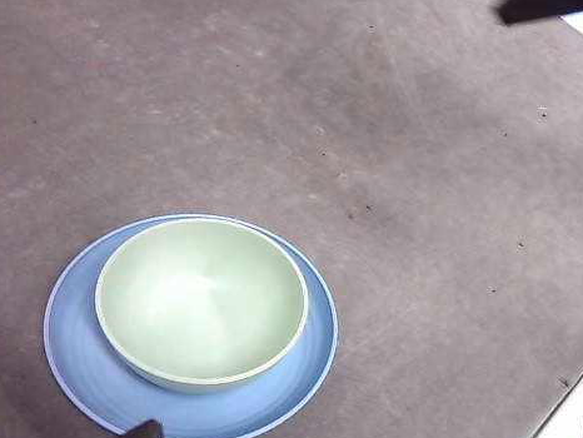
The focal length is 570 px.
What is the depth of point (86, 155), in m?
0.510
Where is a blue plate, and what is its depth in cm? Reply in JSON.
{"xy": [95, 379], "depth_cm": 38.9}
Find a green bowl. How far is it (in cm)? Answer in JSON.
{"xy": [200, 300], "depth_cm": 44.5}
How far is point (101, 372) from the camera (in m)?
0.395
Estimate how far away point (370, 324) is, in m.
0.480
